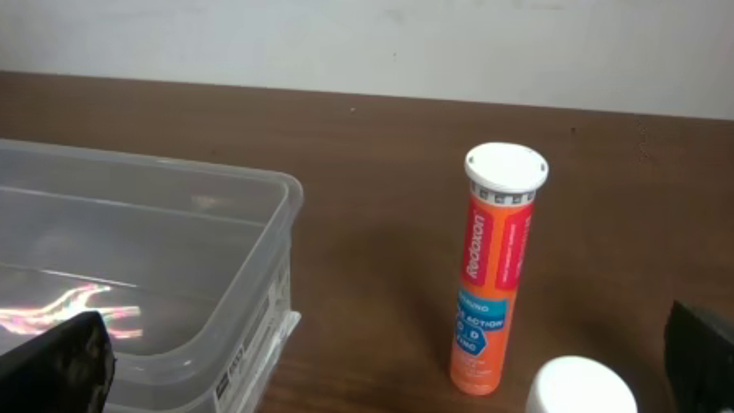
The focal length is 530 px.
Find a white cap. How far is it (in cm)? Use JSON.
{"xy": [580, 410], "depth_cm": 14.8}
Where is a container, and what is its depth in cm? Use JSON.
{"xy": [508, 171], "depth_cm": 21.9}
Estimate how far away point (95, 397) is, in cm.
8.2
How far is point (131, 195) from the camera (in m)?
0.307
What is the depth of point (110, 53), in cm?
65.7
